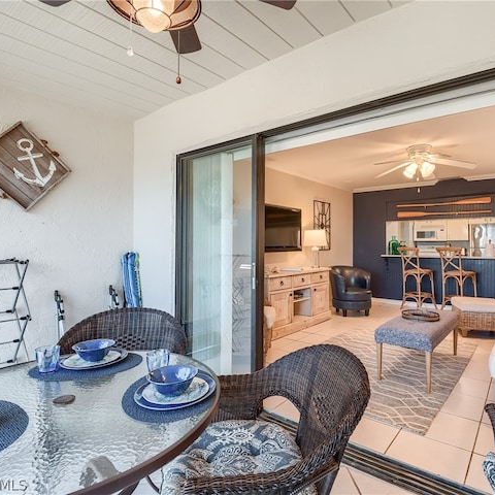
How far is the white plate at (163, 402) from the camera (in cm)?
106.1
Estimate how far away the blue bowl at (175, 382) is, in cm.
116.3
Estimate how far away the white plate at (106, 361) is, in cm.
138.4
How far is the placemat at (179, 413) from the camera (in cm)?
101.1
